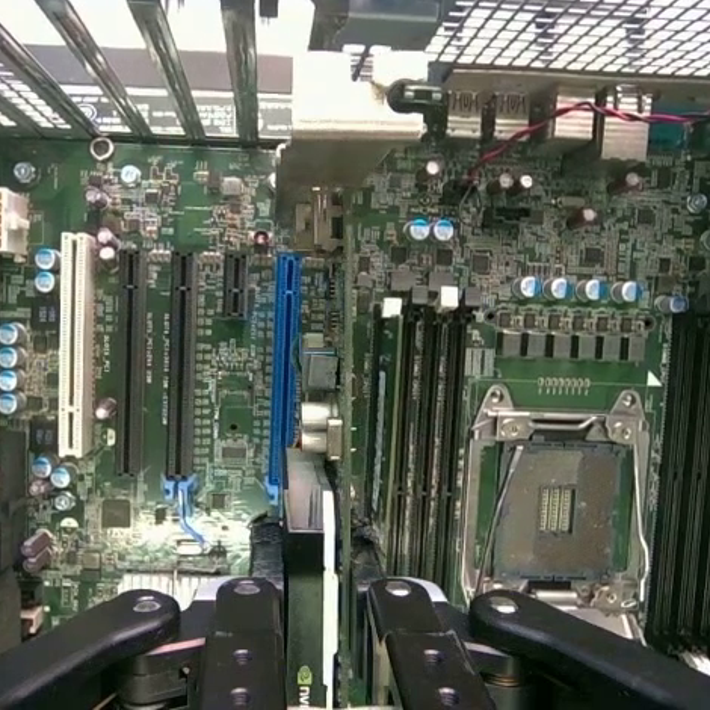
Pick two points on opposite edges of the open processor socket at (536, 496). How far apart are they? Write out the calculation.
Real size ~ 7.5 cm
Endpoints: (464, 494), (640, 500)
Size in the image = sqrt((640 - 464)**2 + (500 - 494)**2) = 176 px
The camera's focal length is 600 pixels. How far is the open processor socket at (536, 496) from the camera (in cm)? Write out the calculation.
Depth = focal length * real size / size in the image = 600 * 7.5 / 176 = 25.6 cm
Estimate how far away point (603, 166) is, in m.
0.22
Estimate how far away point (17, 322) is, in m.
0.24
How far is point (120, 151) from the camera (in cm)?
23.4
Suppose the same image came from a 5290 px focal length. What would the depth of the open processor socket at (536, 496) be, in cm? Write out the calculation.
Depth = focal length * real size / size in the image = 5290 * 7.5 / 176 = 225.4 cm
